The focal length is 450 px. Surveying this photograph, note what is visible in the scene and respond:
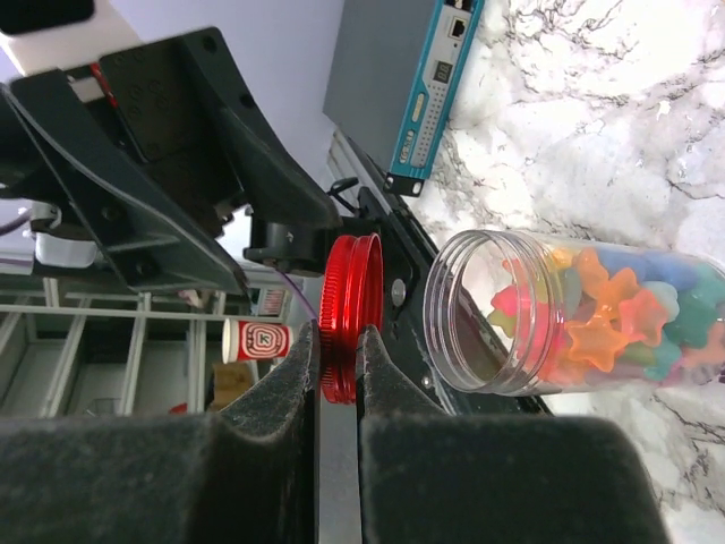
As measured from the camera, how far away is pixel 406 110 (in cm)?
40.2

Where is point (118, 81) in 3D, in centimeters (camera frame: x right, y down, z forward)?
(-11.3, -8.9, 20.1)

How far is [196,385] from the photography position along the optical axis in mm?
2624

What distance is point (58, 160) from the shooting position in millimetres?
183

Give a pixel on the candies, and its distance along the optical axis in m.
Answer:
(617, 319), 0.166 m

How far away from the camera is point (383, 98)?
1.473 ft

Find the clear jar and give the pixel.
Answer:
(510, 312)

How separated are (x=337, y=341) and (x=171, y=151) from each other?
0.15 m

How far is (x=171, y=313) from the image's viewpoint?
105.21 inches

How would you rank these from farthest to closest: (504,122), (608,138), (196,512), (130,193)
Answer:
(504,122) → (608,138) → (130,193) → (196,512)

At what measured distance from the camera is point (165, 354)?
277.6cm

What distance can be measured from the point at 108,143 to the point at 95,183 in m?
0.02

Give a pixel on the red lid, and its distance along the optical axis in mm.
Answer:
(349, 307), 136 mm

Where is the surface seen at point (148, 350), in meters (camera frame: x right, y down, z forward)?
(-1.356, 0.472, 2.757)

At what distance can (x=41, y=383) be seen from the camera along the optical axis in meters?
2.53

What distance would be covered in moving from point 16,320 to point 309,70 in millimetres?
2654

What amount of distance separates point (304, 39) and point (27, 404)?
2.77 meters

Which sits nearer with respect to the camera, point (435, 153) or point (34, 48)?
point (34, 48)

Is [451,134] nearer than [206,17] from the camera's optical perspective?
Yes

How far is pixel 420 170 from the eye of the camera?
436mm
